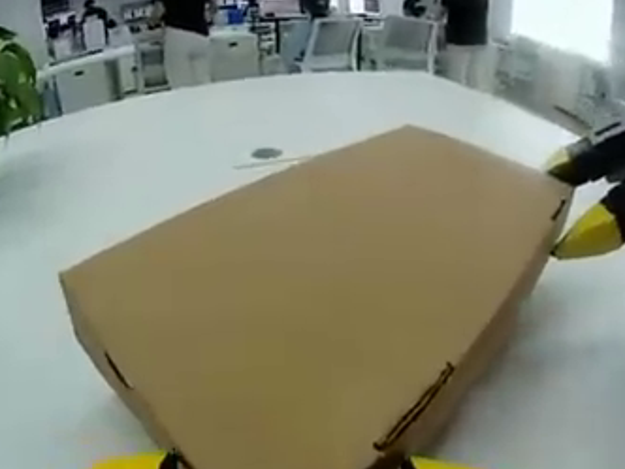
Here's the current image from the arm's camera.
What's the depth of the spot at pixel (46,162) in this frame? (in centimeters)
55.9 centimeters
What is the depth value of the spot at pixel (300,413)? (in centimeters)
10.2 centimeters
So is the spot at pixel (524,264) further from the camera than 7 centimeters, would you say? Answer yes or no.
yes
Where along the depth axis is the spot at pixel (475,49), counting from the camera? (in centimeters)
307.6 centimeters
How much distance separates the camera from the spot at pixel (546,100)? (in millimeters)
3836 millimeters
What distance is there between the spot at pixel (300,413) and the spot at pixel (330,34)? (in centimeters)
263.8 centimeters
